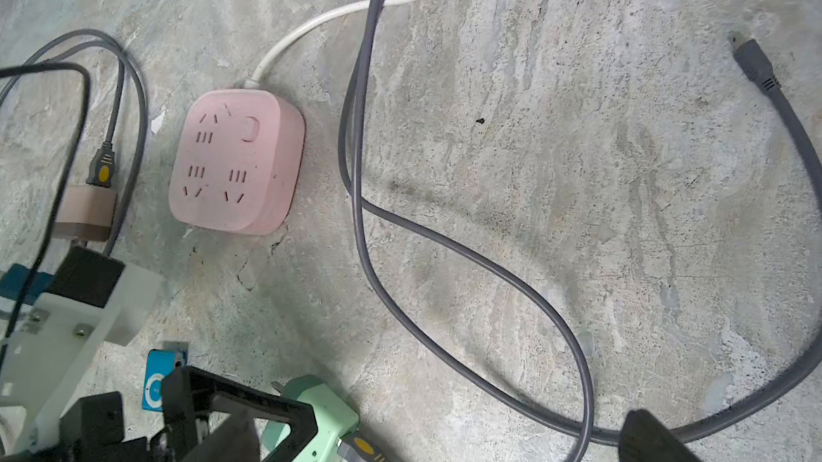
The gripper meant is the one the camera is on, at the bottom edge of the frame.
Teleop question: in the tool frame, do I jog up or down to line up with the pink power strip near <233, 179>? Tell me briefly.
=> Shift down.
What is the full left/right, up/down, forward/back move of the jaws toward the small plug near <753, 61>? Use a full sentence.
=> To bring the fingertips to the small plug near <753, 61>, the gripper must move 6.4 inches to the right, 1.8 inches up and 6.4 inches forward.
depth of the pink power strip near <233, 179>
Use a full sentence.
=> The depth at the pink power strip near <233, 179> is 12.1 inches.
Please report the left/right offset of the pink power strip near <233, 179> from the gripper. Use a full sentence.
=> The sideways correction needed to align the end effector with the pink power strip near <233, 179> is 5.7 inches to the left.
